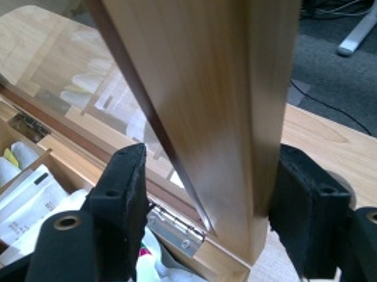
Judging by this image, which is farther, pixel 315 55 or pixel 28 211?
pixel 315 55

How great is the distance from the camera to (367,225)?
6.3cm

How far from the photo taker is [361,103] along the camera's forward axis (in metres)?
1.252

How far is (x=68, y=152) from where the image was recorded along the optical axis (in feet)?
0.673

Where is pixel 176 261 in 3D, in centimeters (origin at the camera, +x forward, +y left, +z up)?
(17.1, 0.7, -6.8)

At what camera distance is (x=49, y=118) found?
8.33 inches

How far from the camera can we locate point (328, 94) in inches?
50.96

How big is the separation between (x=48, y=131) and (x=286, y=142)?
0.210 meters

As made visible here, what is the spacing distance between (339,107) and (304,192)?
1313 millimetres

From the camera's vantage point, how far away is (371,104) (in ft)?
4.085

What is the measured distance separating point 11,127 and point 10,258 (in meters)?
0.099

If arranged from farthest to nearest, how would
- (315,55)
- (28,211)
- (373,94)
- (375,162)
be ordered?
(315,55) > (373,94) > (375,162) > (28,211)

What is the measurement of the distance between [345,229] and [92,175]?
155 millimetres

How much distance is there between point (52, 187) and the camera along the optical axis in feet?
0.673

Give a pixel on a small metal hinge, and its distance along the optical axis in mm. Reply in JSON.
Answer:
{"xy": [172, 230], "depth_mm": 168}

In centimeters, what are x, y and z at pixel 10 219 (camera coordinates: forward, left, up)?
(18.8, 11.2, -5.0)

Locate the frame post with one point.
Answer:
[212, 82]

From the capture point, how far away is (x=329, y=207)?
7.0cm

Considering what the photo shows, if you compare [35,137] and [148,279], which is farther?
[35,137]
